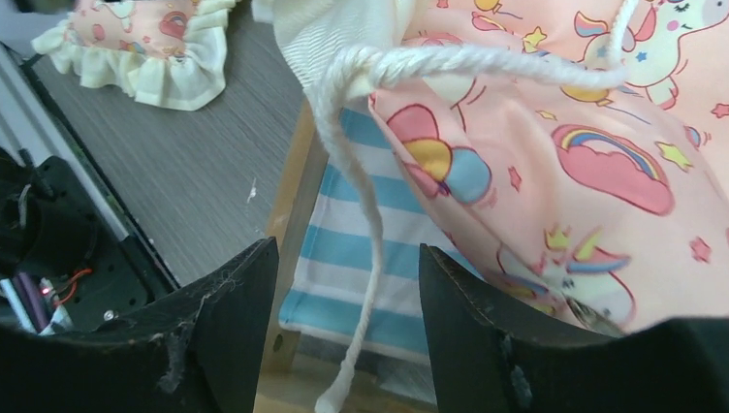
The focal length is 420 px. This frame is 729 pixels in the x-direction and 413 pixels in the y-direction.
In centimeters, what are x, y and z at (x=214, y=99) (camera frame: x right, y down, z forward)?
(-14.7, -10.5, 40.7)

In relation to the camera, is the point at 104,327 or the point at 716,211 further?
the point at 716,211

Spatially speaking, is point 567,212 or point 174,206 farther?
point 174,206

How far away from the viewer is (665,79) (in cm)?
19.2

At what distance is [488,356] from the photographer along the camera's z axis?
6.9 cm

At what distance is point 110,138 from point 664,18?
0.456 meters

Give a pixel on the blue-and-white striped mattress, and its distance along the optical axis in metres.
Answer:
[324, 253], 0.240 metres

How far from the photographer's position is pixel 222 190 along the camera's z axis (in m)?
0.377

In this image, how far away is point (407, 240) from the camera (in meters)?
0.234

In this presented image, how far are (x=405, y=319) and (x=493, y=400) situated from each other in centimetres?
15.4

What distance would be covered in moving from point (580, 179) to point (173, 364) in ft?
0.336

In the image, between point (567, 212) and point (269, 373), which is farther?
point (269, 373)

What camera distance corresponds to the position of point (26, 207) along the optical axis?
30.2cm

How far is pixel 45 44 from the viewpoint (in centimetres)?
42.5

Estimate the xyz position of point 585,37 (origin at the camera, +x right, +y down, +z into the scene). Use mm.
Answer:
(100, -77, 191)

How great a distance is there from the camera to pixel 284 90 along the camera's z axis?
39.4 cm

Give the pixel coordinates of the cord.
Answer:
(376, 248)

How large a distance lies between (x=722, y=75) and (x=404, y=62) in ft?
0.539

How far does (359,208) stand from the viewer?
24.3 centimetres
